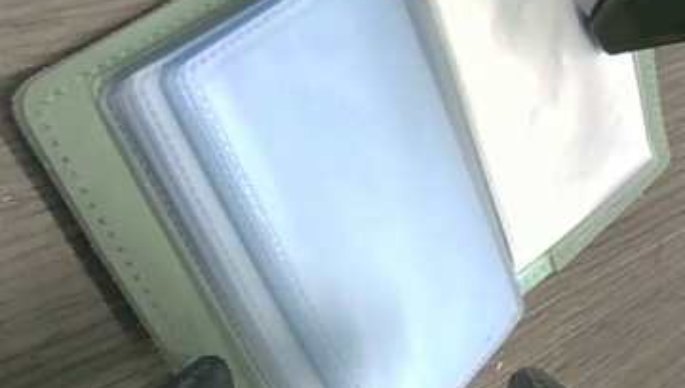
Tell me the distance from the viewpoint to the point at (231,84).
About 14.2 cm.
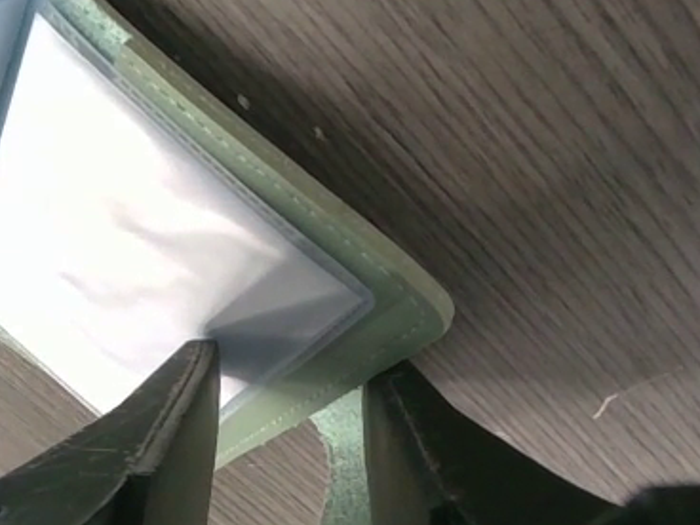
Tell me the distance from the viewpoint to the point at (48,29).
About 11.1 cm.
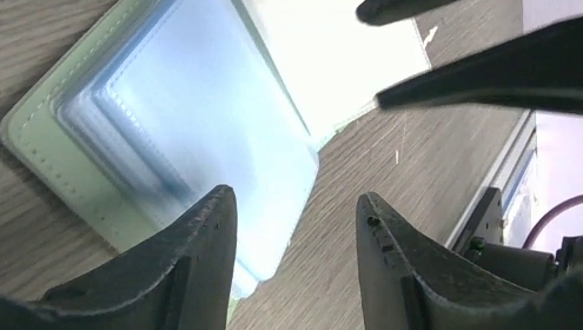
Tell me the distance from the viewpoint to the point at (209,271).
About 10.6 cm.
